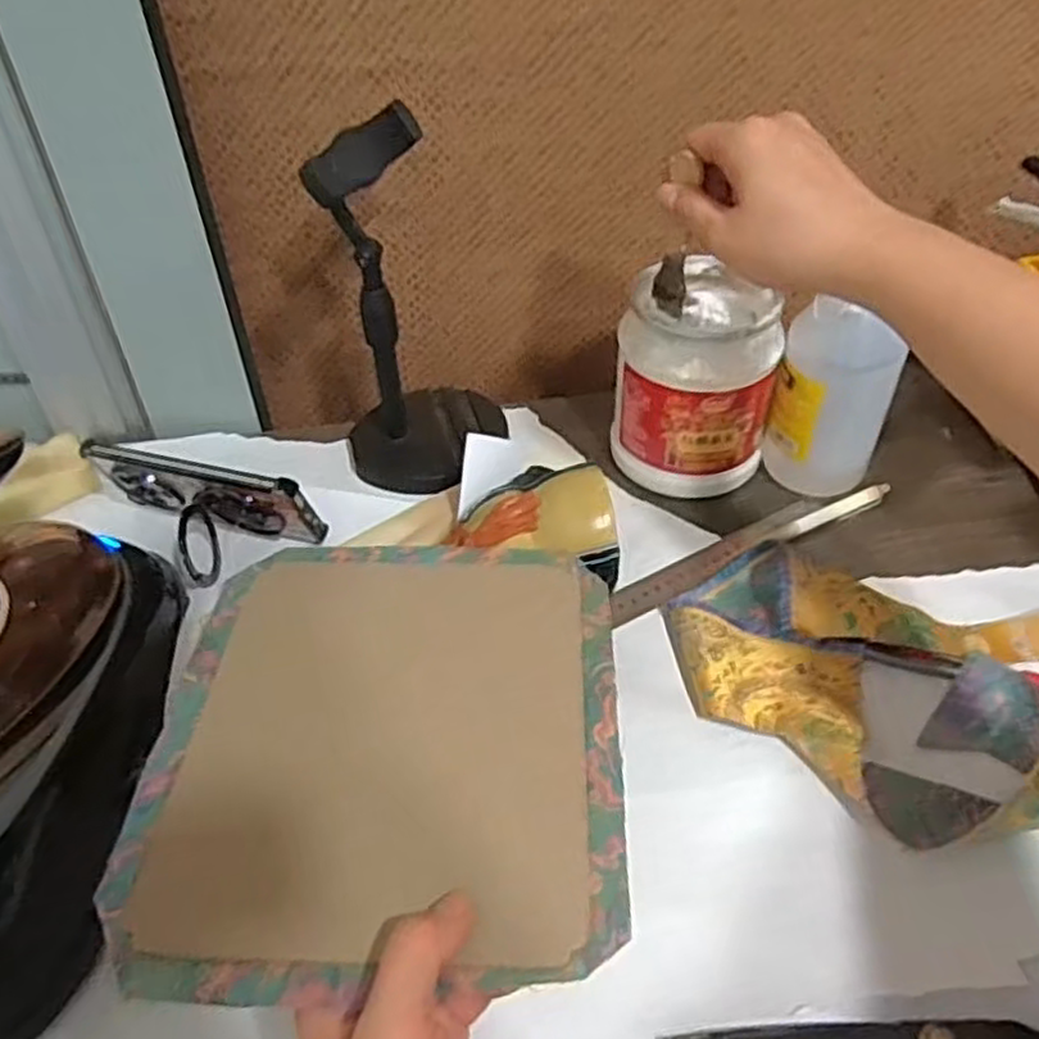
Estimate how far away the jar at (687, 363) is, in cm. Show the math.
Edges: (697, 255), (697, 499)
Real size ≈ 17.3 cm
Apparent size = 499 − 255 = 244 px
Focal length ≈ 830 px
Depth = focal length × real size ÷ apparent size = 830 × 17.3 ÷ 244 = 58.8 cm
